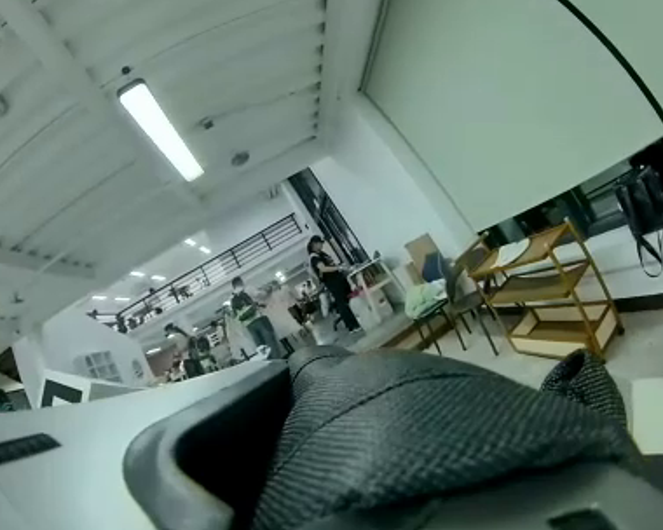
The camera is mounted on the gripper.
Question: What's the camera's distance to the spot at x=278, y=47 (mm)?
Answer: 1691 millimeters

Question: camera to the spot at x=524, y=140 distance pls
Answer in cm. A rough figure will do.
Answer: 136 centimeters

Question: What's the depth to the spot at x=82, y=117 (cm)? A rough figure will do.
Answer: 115 centimeters

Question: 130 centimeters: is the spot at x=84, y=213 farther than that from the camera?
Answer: yes

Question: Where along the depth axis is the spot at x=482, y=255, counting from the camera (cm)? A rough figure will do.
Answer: 172 centimeters

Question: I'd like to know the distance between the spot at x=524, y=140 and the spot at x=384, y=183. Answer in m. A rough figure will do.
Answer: 1.55 meters

